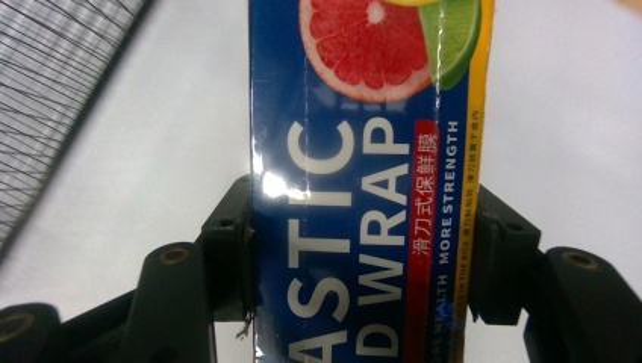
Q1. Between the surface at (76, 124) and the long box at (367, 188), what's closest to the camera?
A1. The long box at (367, 188).

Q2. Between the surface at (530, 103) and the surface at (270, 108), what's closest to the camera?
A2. The surface at (270, 108).

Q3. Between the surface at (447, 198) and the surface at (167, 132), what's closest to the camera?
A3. The surface at (447, 198).

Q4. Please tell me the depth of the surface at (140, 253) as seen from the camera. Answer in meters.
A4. 0.247 m.

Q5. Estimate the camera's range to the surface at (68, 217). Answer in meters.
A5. 0.244 m.

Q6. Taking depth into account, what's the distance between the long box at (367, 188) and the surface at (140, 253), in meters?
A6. 0.241 m.

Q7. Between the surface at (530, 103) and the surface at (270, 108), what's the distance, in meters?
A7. 0.269 m.

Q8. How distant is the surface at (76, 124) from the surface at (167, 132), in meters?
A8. 0.065 m.

